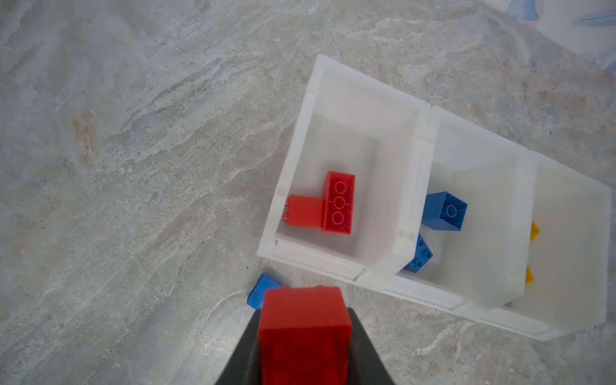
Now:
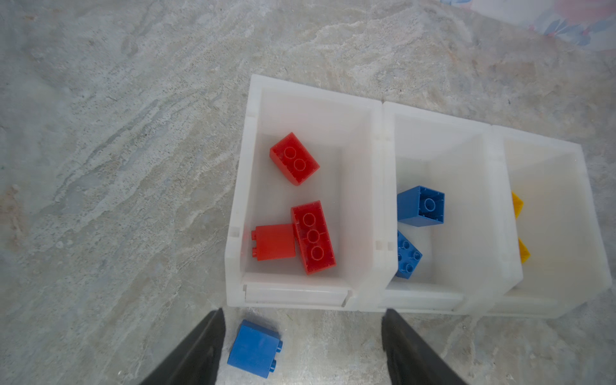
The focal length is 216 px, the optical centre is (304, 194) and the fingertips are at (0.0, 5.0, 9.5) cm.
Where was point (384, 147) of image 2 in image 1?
[424, 147]
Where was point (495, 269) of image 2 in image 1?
[500, 281]
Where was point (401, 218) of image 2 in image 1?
[423, 216]
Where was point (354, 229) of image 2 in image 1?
[378, 216]
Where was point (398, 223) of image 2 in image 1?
[422, 219]
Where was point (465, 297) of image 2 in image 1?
[465, 300]
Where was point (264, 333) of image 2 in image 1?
[281, 287]
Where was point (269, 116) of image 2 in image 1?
[324, 96]
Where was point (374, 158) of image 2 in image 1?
[414, 155]
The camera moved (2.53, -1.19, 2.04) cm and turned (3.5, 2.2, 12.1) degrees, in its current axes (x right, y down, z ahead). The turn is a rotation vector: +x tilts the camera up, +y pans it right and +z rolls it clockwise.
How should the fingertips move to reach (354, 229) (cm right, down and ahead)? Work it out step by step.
In image 1: (378, 216)
Lens distortion: small
Without the rotation = (378, 216) rotated by (-3.5, -2.2, -12.1) degrees = (374, 214)
Parallax in x = 374 − 354 = 20 px
Pixels from centre = 374 − 304 = 70 px
Depth = (focal length × move right − pixels from centre × move ahead) / parallax = (216 × 2.53 − 70 × 2.04) / 20 = (546.48 − 142.8) / 20 = 403.68 / 20 = 20.2 cm
Right of the camera ≈ 4.7 cm
Down from the camera ≈ 3.1 cm
From the fingertips = (right, down, depth) − fingertips = (4.7, 3.1, 20.2) − (0.0, 5.0, 9.5) = (4.7, -1.9, 10.7) cm
Between the fingers? no
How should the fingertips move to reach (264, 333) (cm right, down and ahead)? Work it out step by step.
In image 1: (281, 287)
Lens distortion: small
Without the rotation = (281, 287) rotated by (-3.5, -2.2, -12.1) degrees = (294, 307)
Parallax in x = 294 − 264 = 30 px
Pixels from centre = 294 − 304 = -10 px
Depth = (focal length × move right − pixels from centre × move ahead) / parallax = (216 × 2.53 − (-10) × 2.04) / 30 = (546.48 − (-20.4)) / 30 = 566.88 / 30 = 18.9 cm
Right of the camera ≈ -3.5 cm
Down from the camera ≈ 11.4 cm
From the fingertips = (right, down, depth) − fingertips = (-3.5, 11.4, 18.9) − (0.0, 5.0, 9.5) = (-3.5, 6.4, 9.4) cm
Between the fingers? no
